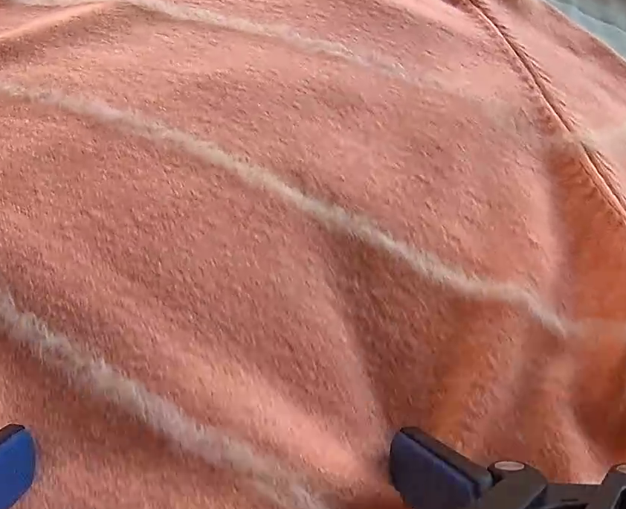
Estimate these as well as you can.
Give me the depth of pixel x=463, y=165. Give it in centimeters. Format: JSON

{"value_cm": 20.4}

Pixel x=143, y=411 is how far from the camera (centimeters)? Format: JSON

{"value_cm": 13.8}

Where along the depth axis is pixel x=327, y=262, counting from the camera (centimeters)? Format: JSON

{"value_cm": 17.1}

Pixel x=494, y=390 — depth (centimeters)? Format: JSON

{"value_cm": 15.1}

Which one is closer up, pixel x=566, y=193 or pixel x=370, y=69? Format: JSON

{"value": "pixel x=566, y=193"}

